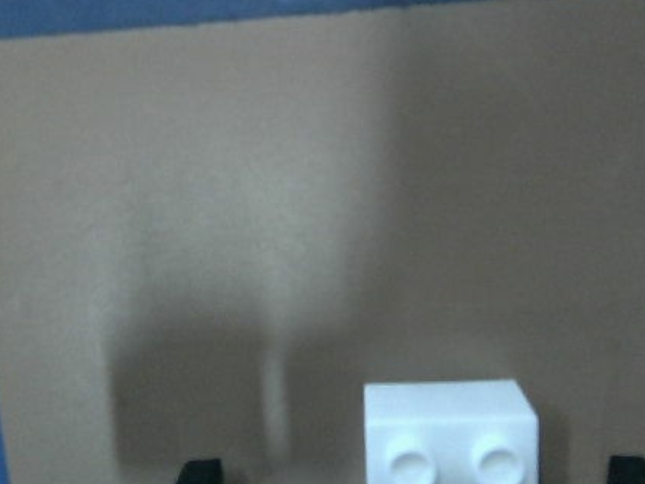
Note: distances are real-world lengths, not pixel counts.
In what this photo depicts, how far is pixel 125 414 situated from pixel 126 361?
1.2 cm

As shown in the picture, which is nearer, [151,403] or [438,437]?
[438,437]

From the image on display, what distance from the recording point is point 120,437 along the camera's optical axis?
16.2 centimetres

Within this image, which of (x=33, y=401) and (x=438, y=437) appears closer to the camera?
(x=438, y=437)

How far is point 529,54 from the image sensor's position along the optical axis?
0.144 meters

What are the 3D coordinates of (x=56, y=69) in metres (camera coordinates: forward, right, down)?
(0.149, -0.055, -0.036)

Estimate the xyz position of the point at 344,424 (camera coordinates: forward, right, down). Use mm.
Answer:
(160, 5, 41)

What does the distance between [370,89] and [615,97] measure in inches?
2.01

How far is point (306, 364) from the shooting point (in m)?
0.158

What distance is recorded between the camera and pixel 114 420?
162 mm

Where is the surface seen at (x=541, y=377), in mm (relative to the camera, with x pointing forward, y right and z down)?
(156, 48, 30)

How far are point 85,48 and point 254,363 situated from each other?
0.075 metres

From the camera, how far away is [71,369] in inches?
6.30

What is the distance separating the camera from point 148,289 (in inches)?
6.15

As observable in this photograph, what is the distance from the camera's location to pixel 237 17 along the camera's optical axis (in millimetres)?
146

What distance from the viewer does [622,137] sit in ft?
0.478

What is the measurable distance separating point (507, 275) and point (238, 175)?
61mm

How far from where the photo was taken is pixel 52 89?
0.492 ft

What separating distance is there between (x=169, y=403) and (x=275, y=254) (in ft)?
0.134

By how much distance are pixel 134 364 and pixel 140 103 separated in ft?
0.185

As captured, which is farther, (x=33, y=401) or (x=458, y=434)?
(x=33, y=401)
